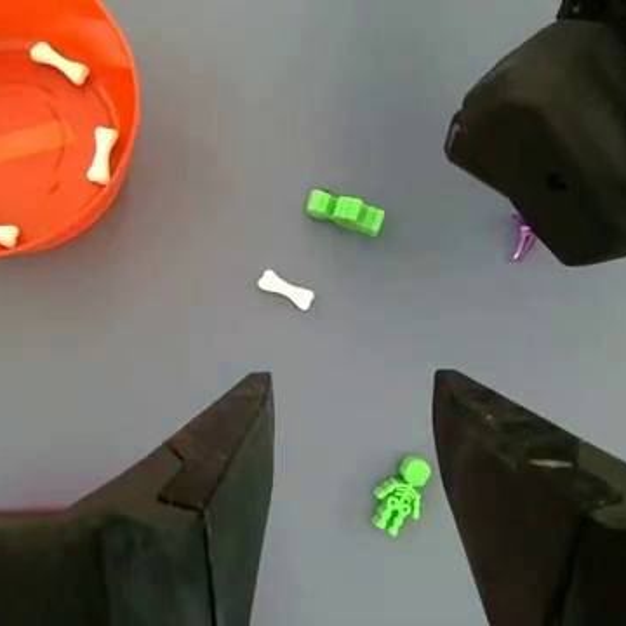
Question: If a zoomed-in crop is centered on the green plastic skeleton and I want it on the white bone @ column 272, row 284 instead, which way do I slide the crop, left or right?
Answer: Left

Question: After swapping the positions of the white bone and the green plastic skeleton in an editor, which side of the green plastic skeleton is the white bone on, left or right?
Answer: Right

